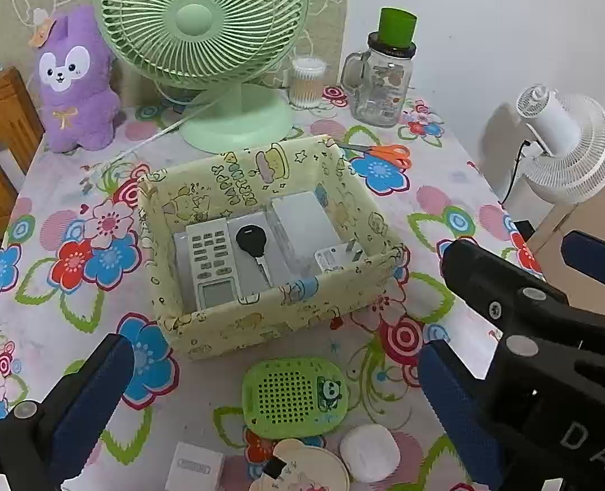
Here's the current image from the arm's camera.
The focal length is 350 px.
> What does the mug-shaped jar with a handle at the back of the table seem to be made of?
It seems to be made of clear glass.
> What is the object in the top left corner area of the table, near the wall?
It is a purple plush toy with a white face and a small yellow bow.
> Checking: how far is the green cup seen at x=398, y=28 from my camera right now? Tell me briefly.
Maybe 389 millimeters.
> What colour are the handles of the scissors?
The scissor handles are orange.
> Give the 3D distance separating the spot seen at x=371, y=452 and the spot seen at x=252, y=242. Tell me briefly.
Straight line: 239 millimeters.
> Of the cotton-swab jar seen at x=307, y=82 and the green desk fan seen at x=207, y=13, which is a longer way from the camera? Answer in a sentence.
The cotton-swab jar is the more distant one.
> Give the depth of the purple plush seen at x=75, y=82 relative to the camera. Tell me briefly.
Somewhere near 365 millimeters.
